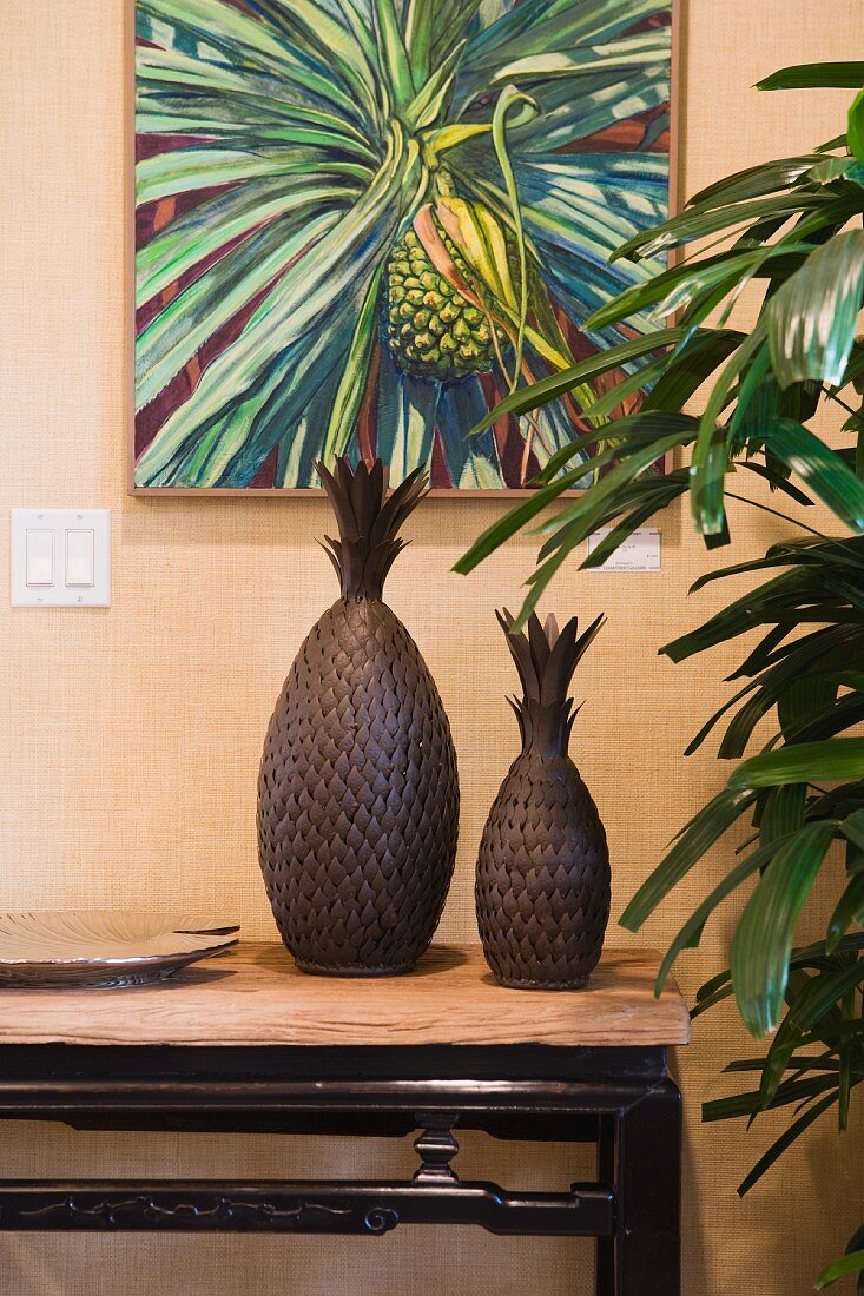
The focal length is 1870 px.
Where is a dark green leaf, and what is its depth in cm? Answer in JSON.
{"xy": [773, 927], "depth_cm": 148.9}
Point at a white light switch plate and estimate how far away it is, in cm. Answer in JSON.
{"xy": [61, 557], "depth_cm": 229.4}
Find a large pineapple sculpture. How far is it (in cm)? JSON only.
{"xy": [360, 762], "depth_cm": 192.7}
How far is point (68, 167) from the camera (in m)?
2.30
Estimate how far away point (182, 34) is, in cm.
228.6
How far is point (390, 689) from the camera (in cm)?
195.4
